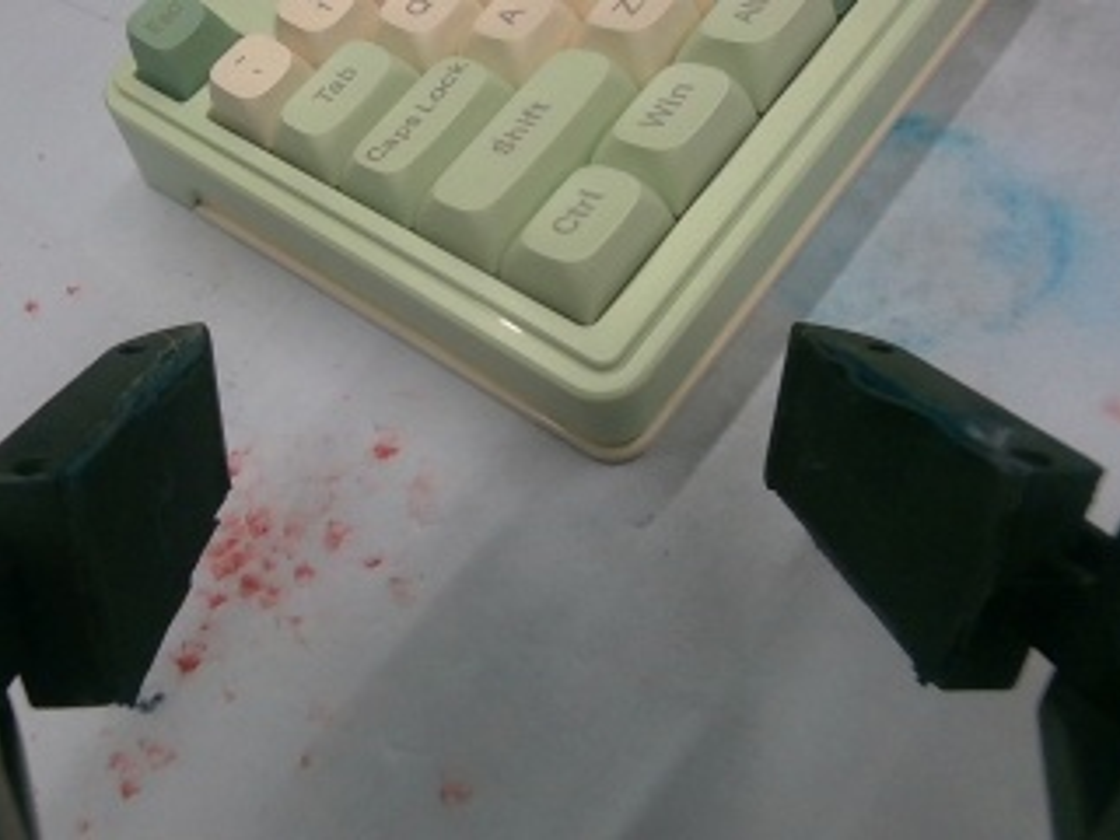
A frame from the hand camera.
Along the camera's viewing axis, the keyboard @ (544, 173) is 120 mm out.
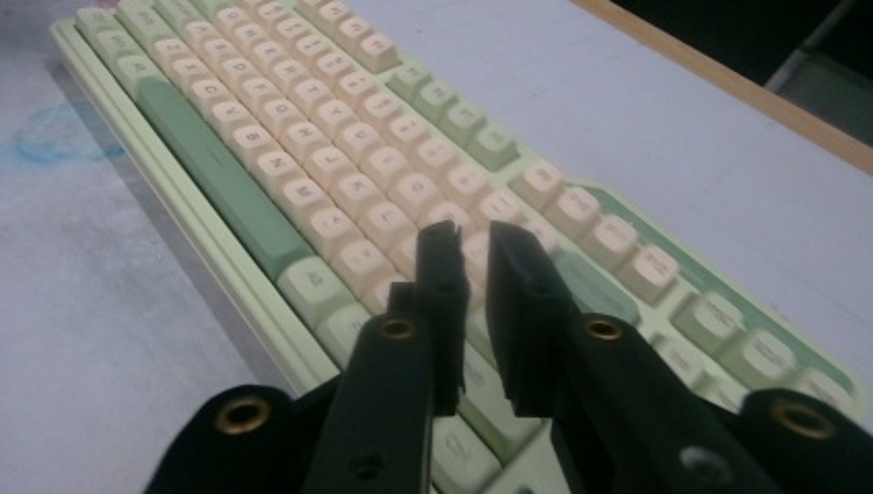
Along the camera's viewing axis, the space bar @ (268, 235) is 159 mm out.
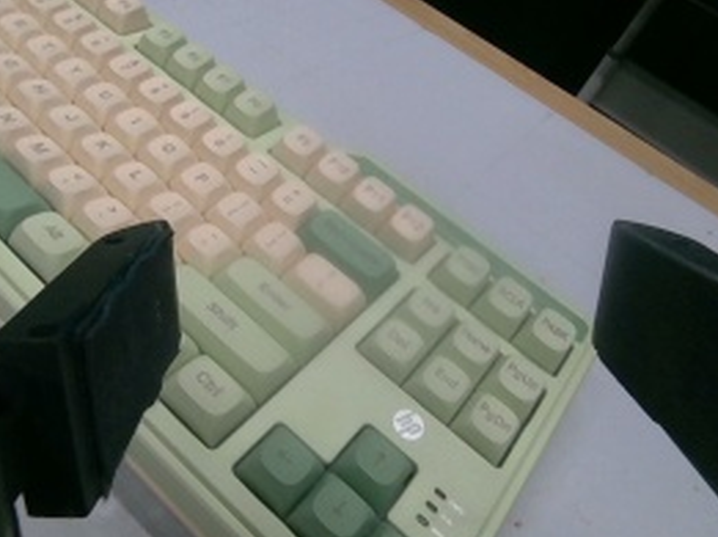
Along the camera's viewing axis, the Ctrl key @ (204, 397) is 164 mm out.
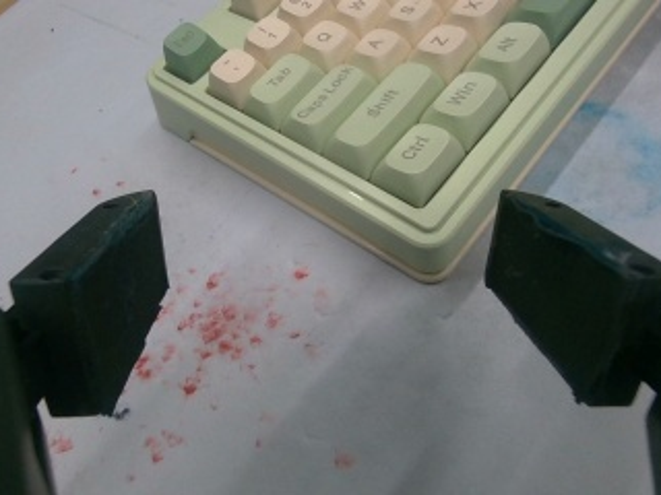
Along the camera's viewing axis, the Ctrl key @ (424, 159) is 122 mm out.
